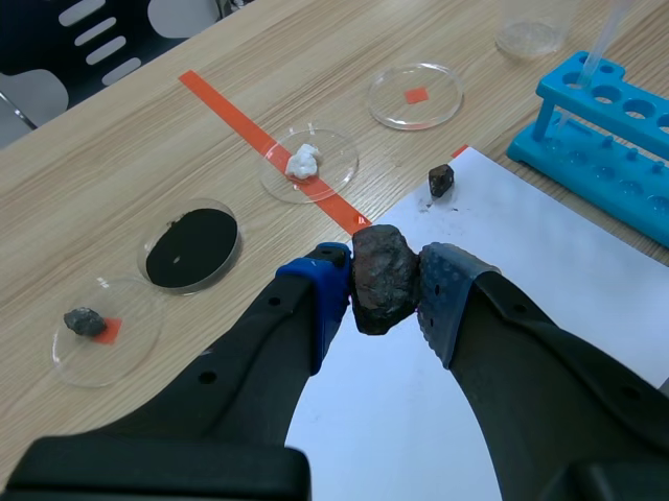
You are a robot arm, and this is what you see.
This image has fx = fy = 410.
[request] Where along the depth axis is pixel (x=478, y=376), counting from the camera? [centimeters]
[reply] 11.0 cm.
[request] From this vantage point, how far off is pixel (x=421, y=45)? [centimeters]
[reply] 44.7 cm.
[request] Depth to pixel (x=297, y=360), please. [centimeters]
[reply] 11.0 cm.
[request] Less than 15 cm from the camera: is that where pixel (x=518, y=217) is?
[reply] No.
[request] which is deeper pixel (x=95, y=159) or pixel (x=142, y=21)
[reply] Pixel (x=142, y=21).
[request] I need to know: is pixel (x=425, y=66) over 100 cm from the camera?
[reply] No.
[request] Could you tell me how far apart pixel (x=142, y=21) and pixel (x=478, y=376) really are? [centimeters]
[reply] 122.5 cm.
